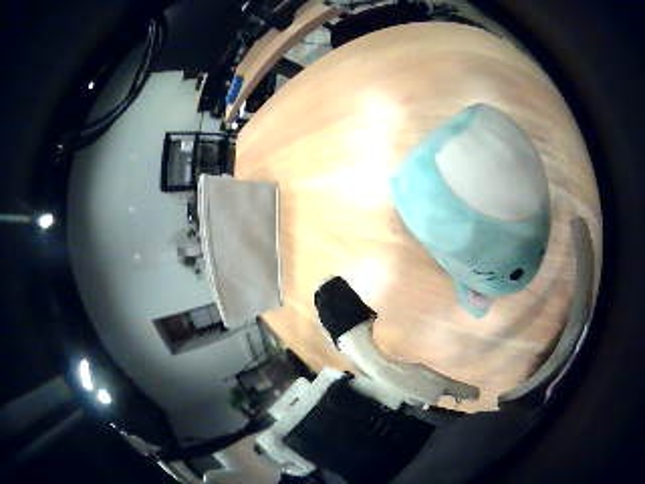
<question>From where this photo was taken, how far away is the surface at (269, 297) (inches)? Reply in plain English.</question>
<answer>Somewhere near 14.1 inches.</answer>
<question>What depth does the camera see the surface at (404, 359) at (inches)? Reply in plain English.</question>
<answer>6.3 inches.</answer>
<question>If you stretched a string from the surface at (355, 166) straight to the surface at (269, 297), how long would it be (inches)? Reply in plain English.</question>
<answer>The distance is about 13.6 inches.</answer>
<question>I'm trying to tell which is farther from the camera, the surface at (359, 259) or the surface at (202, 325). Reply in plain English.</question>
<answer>The surface at (202, 325) is more distant.</answer>
